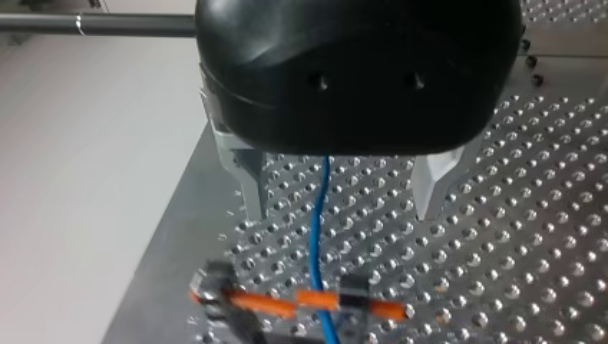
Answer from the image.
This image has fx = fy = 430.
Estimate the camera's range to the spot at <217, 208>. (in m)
0.319 m

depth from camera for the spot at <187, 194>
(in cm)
33.1 cm

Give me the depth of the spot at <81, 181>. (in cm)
137.1 cm

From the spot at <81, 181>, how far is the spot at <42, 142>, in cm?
27.3 cm

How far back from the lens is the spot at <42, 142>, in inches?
59.1 in

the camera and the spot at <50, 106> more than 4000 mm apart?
no

